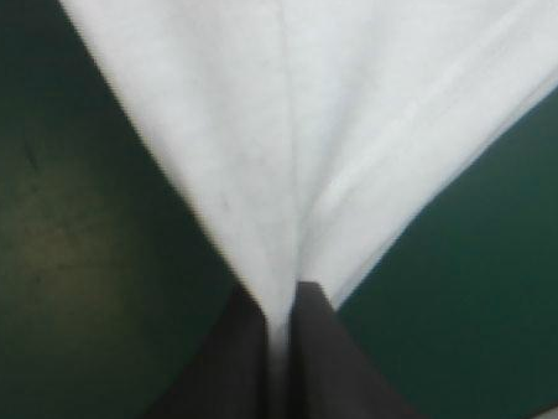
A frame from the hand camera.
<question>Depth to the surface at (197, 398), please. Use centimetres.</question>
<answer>Looks like 7.9 cm.</answer>
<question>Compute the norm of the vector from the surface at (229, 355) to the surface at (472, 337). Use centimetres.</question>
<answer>About 14.7 cm.</answer>
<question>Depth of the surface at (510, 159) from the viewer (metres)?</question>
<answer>Estimated at 0.202 m.</answer>
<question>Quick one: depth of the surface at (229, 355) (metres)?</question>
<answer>The camera is 0.090 m from the surface at (229, 355).</answer>
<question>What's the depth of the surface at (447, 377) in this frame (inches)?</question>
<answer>Approximately 8.6 in.</answer>
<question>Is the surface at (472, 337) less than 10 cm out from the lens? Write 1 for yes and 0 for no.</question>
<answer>0</answer>
